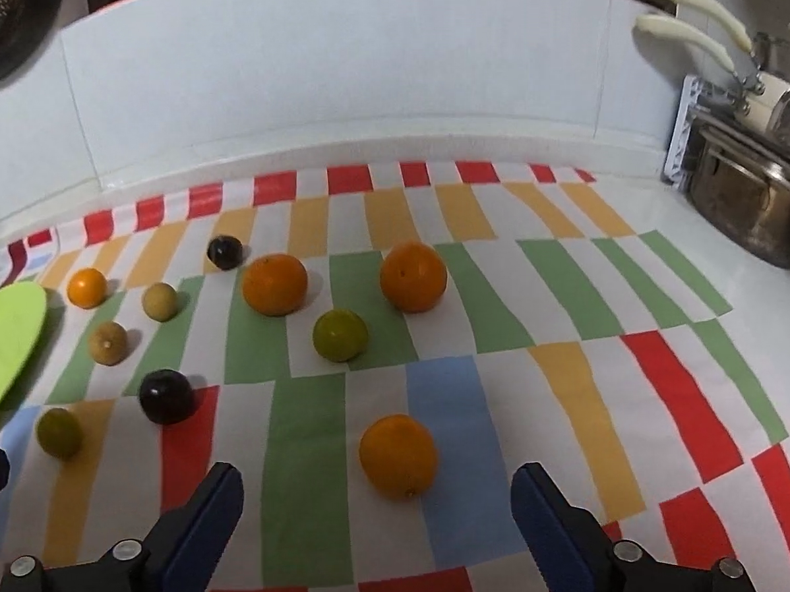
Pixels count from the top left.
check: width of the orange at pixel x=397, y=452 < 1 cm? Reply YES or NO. NO
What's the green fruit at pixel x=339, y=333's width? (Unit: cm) 2.9 cm
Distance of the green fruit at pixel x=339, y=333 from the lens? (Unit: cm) 21.0 cm
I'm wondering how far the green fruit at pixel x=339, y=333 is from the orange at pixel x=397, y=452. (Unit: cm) 7.9 cm
